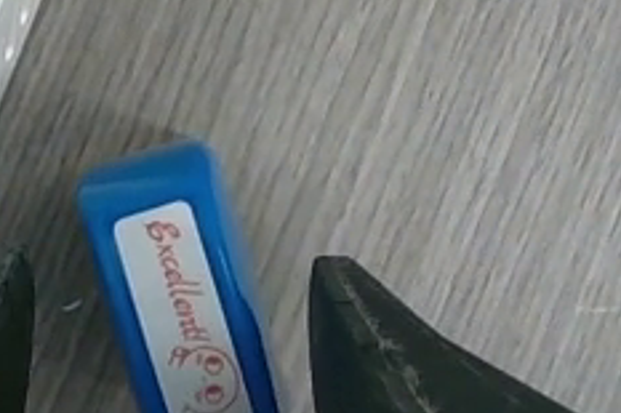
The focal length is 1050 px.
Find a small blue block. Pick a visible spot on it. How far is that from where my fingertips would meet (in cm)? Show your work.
Where the fingertips would meet: at (178, 270), depth ≈ 14.9 cm
Small blue block: at (182, 329), depth ≈ 13.0 cm
Ahead = object depth − fingertip depth = 13.0 − 14.9 = -1.9 cm
Right of the fingertips ≈ 0.1 cm
Down from the fingertips ≈ 0.5 cm
Total distance = √(ahead² + right² + down²) = √((-1.9)² + 0.1² + 0.5²) = 2.0 cm
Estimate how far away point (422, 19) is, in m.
0.181
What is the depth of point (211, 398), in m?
0.131
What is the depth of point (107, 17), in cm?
18.1
